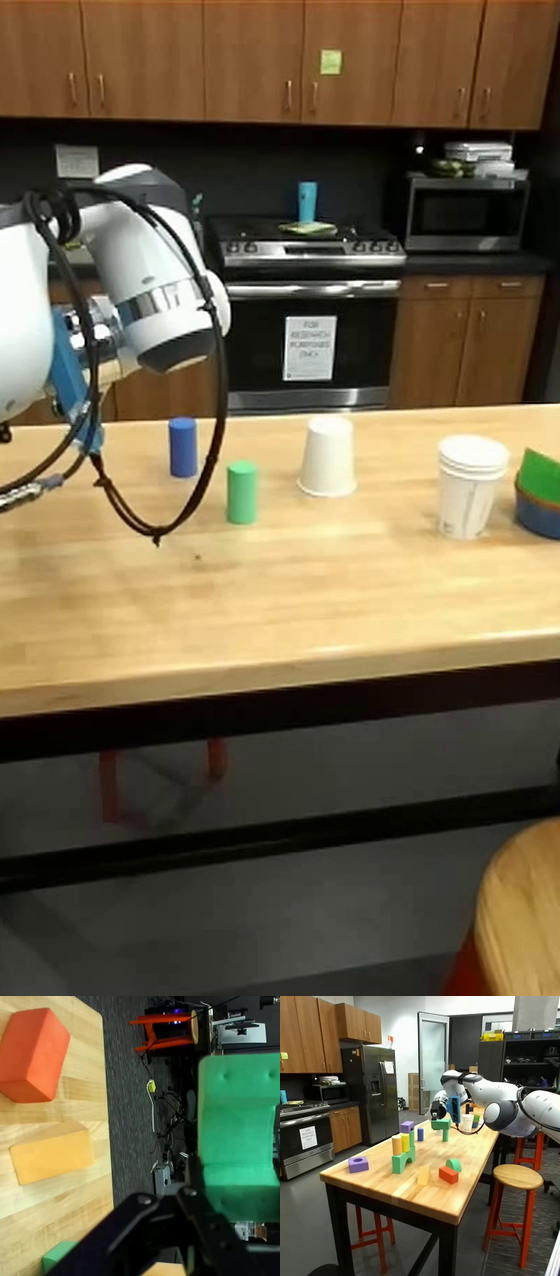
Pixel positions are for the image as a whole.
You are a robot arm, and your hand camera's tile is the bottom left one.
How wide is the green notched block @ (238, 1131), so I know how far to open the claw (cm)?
3.8
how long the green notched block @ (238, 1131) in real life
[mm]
79
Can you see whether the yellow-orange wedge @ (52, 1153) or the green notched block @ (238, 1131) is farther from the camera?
yellow-orange wedge
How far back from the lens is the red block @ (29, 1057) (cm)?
23.7
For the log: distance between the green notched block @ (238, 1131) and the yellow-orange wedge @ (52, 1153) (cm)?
19.5
